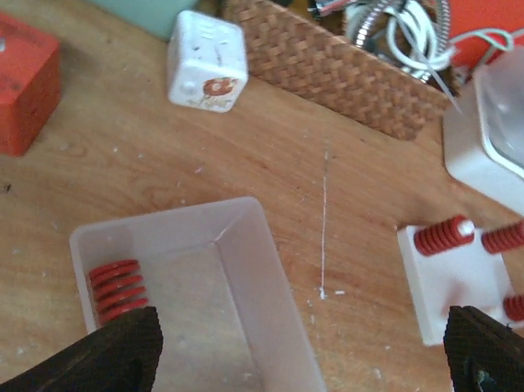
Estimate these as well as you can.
<question>need width of the white box at (207, 57)</question>
<answer>Roughly 7.0 cm.</answer>
